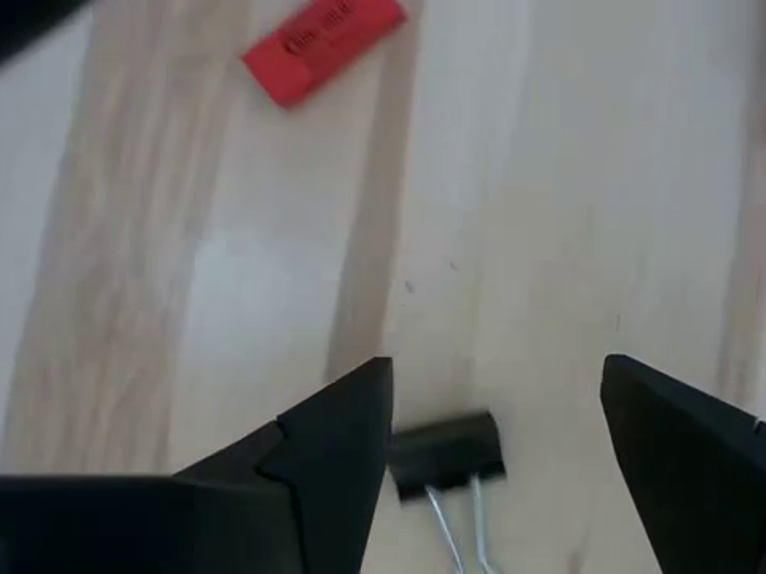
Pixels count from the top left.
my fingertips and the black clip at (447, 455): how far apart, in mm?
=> 53 mm
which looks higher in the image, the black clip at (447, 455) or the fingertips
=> the fingertips
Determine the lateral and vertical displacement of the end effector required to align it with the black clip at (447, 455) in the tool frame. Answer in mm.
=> left by 12 mm, down by 42 mm
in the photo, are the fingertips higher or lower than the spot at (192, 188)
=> lower
